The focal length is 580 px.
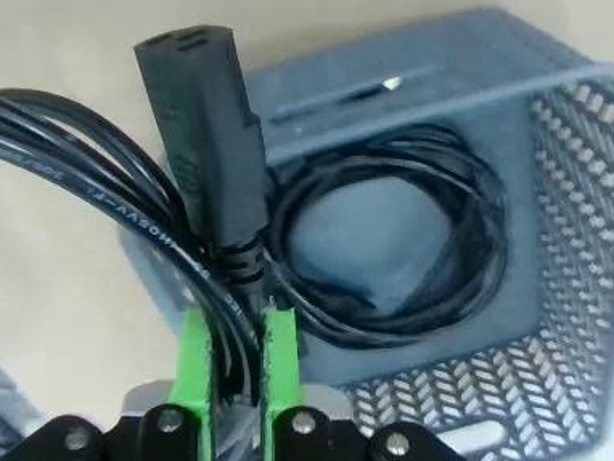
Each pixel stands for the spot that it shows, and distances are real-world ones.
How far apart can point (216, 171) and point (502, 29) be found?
0.212 meters

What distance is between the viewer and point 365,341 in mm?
428

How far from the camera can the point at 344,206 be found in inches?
14.87

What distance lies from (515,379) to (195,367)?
378 millimetres

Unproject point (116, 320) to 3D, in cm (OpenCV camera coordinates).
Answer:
(-14.7, 7.1, 43.5)

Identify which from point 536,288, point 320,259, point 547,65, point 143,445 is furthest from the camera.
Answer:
point 536,288

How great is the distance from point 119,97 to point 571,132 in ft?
0.839

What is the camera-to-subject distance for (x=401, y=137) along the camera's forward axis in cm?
32.9

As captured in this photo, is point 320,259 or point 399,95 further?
point 320,259

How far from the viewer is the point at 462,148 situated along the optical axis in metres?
0.336

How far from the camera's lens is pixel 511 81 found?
0.670 feet

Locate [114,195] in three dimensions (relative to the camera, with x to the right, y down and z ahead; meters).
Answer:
(-0.040, -0.007, 0.117)

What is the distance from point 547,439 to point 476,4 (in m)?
0.306

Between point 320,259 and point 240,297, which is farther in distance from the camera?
point 320,259

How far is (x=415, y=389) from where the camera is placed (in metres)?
0.460

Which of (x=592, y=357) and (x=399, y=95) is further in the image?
(x=592, y=357)

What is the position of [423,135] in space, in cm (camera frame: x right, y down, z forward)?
(6.7, -5.4, 32.9)

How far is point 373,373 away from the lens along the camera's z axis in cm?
47.5

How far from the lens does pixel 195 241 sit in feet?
0.411

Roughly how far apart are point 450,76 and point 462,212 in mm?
154

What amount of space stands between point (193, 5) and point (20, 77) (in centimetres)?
11.7

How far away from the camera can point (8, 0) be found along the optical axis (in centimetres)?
28.8

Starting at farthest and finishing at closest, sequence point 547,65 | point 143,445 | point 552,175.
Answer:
1. point 552,175
2. point 547,65
3. point 143,445
